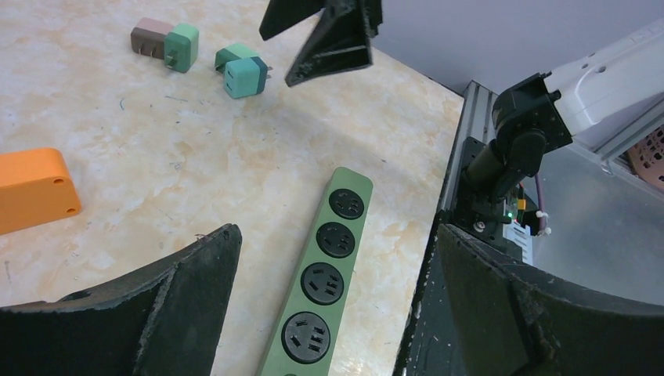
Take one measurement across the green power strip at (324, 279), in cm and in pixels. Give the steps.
Physical span ~ 4.6 cm
Endpoints: (296, 269), (348, 288)
Span in pixels = sqrt((348 - 296)**2 + (288 - 269)**2) = 55 px
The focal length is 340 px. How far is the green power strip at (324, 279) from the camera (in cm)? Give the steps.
Distance from the camera = focal length * physical span / span in pixels = 340 * 4.6 / 55 = 28.4 cm
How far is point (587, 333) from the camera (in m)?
0.061
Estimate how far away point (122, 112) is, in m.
0.348
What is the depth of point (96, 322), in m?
0.061
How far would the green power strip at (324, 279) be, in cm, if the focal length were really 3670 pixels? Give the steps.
Distance from the camera = focal length * physical span / span in pixels = 3670 * 4.6 / 55 = 306.9 cm
